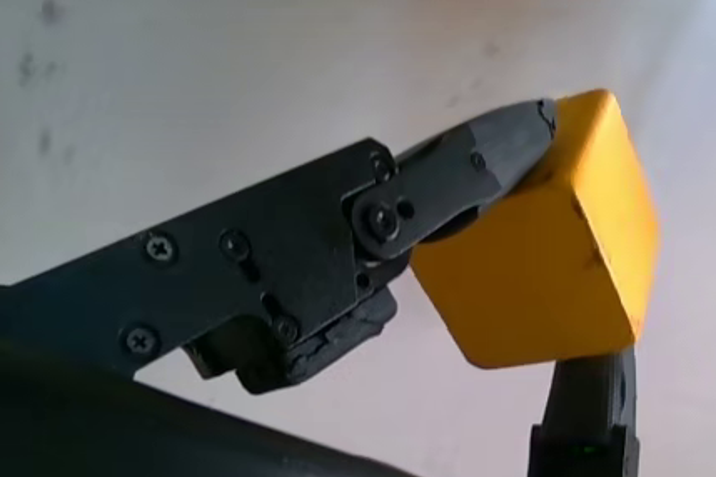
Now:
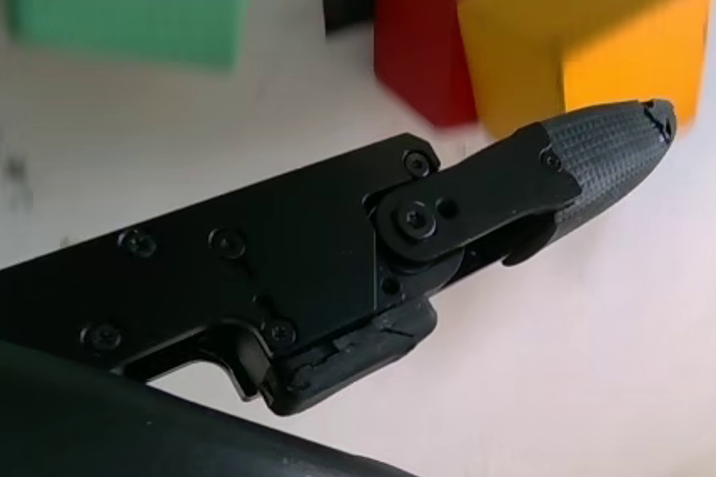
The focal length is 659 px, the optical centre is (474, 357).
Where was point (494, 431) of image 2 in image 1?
[463, 411]
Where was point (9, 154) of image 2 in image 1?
out of view
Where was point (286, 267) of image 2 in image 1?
on the gripper
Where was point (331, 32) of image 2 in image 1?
out of view
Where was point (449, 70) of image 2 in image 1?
out of view
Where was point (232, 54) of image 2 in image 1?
out of view
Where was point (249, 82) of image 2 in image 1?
out of view
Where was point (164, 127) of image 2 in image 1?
out of view
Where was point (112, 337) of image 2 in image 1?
on the gripper
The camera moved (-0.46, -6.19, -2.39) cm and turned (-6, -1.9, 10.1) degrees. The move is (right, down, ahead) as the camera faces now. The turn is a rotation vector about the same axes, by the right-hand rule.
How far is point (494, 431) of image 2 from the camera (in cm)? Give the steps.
In image 1: (463, 411)
Lens distortion: small
With the camera's turn undone = (463, 411) rotated by (6, 1.9, -10.1) degrees = (488, 341)
Disparity in y = 341 - 431 = -90 px
Pixels from centre = 341 - 357 = -16 px
Depth = (focal length * move down - pixels from centre * move ahead) / disparity = (659 * (-6.19) - (-16) * (-2.39)) / (-90) = (-4079.21 - 38.24) / (-90) = -4117.45 / (-90) = 45.7 cm
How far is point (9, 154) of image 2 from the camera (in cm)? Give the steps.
In image 1: out of view, so can't triangulate
Depth by eye: about 18.6 cm
